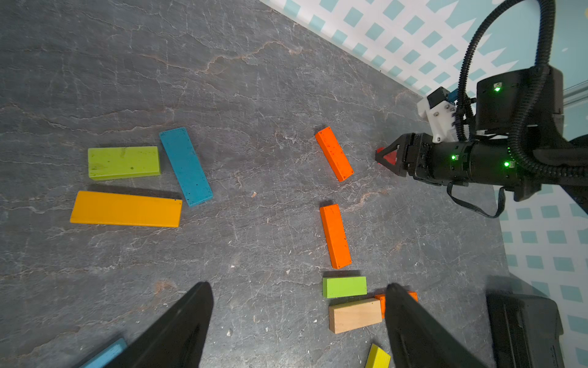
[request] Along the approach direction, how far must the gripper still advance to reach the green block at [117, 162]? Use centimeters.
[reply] 13.8 cm from the fingertips.
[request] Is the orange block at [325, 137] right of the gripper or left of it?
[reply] I'd say right.
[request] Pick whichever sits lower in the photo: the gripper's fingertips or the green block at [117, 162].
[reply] The gripper's fingertips are lower in the photo.
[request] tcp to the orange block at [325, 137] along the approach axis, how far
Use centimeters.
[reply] Looks like 28.3 cm.
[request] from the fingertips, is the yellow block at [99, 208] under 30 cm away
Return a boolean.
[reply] True
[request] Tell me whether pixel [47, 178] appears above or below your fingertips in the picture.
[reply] Pixel [47, 178] appears above the fingertips in the picture.
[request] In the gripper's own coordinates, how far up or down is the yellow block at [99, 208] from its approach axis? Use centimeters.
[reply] Shift 2.8 cm down.
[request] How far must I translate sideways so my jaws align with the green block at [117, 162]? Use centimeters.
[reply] I'd say 18.9 cm left.
